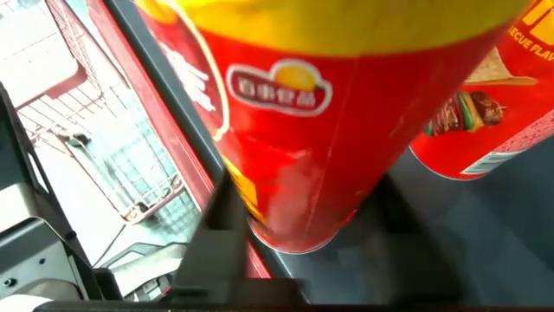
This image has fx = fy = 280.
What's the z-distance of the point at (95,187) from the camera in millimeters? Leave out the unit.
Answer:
1130
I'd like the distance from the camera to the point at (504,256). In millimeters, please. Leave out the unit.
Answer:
175
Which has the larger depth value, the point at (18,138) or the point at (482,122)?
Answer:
point at (18,138)
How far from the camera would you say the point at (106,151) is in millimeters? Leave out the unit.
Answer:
1169
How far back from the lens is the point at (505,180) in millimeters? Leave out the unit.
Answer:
194
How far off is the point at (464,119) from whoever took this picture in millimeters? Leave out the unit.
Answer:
154
